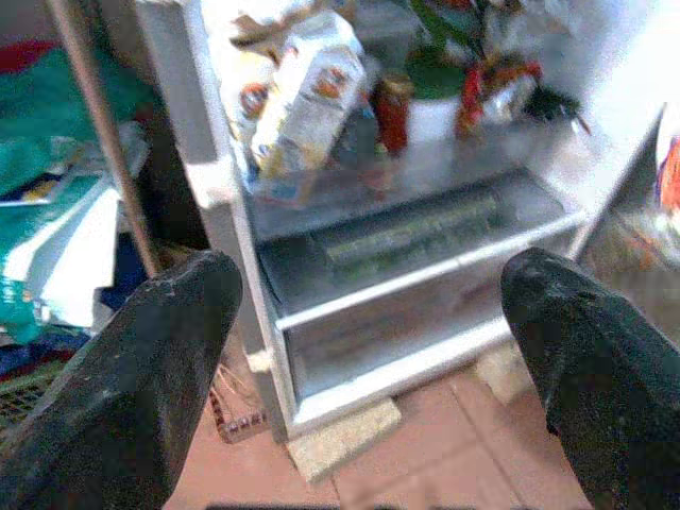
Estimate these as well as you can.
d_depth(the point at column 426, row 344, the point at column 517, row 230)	14.1cm.
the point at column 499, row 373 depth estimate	83.0cm.
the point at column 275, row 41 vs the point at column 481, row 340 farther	The point at column 481, row 340.
